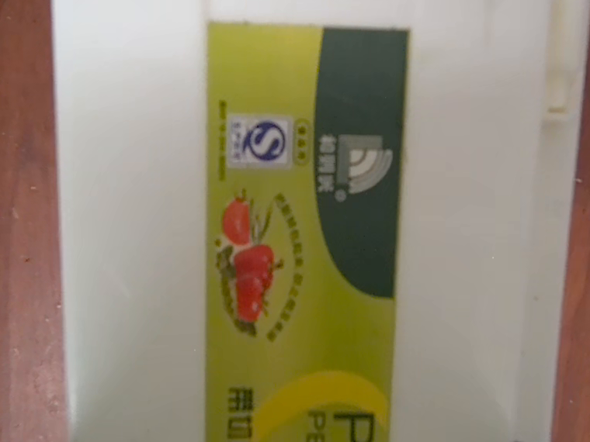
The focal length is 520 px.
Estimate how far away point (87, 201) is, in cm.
7.6
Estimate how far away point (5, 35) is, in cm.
16.7
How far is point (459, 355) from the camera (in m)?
0.080
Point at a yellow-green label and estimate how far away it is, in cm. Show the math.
Position in the image: (303, 88)
Opposite edges: (206, 338), (393, 345)
Span in the image = sqrt((393 - 206)^2 + (345 - 338)^2) = 187 px
Actual span: about 2.8 cm
Distance from the camera = focal length * actual span / span in the image = 520 * 2.8 / 187 = 7.8 cm
